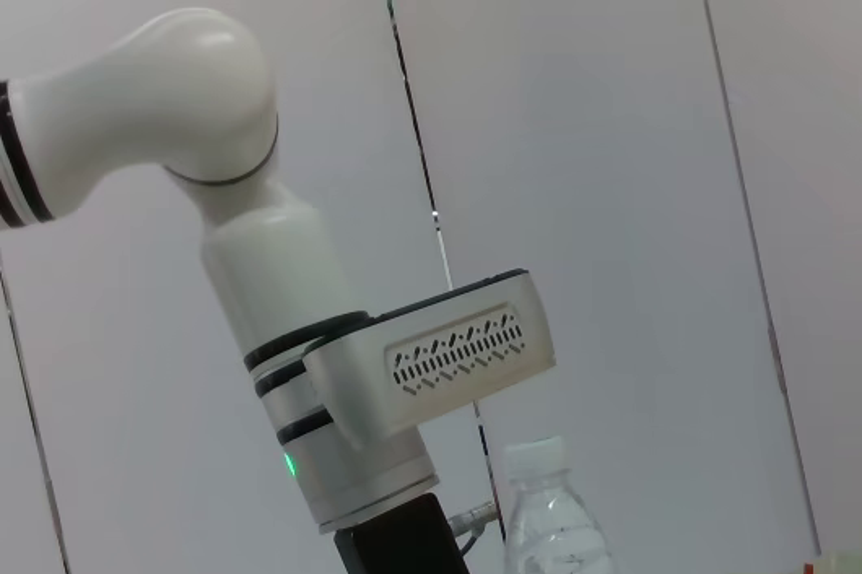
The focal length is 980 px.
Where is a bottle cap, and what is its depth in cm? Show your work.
Pixel: (537, 459)
Edges: (507, 464), (564, 453)
Size in the image = √((564 − 507)² + (464 − 453)²) = 58 px
True size ≈ 3.0 cm
Distance = focal length × true size ÷ size in the image = 980 × 3.0 ÷ 58 = 50.7 cm
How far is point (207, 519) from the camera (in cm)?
86.8
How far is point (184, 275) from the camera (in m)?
0.872
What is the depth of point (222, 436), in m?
0.879
